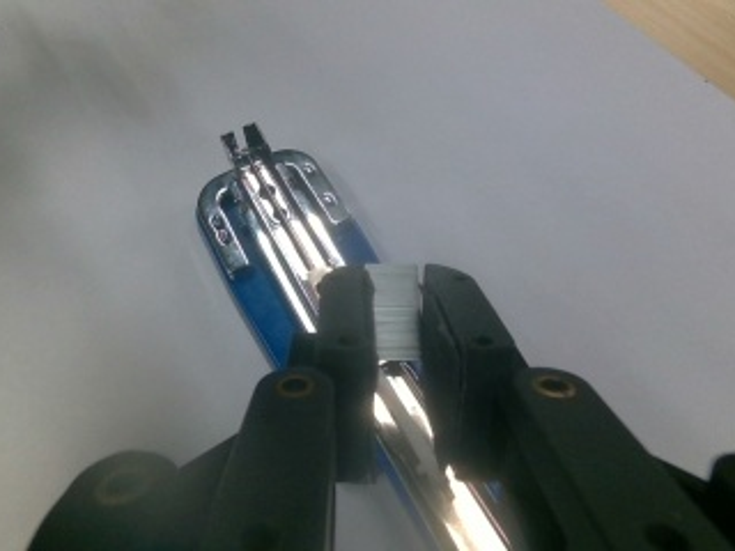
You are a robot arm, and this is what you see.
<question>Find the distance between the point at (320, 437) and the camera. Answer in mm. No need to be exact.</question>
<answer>Roughly 60 millimetres from the viewpoint.</answer>
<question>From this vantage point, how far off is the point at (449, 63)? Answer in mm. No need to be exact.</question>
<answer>261 millimetres from the camera.</answer>
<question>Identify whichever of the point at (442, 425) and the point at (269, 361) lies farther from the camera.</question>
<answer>The point at (269, 361), I'd say.</answer>
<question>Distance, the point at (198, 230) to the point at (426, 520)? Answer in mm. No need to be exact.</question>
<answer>It's about 148 millimetres.</answer>
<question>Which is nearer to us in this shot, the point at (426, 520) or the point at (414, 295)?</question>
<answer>The point at (414, 295) is closer to the camera.</answer>
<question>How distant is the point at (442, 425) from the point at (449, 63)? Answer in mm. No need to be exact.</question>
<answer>Around 225 millimetres, point to point.</answer>
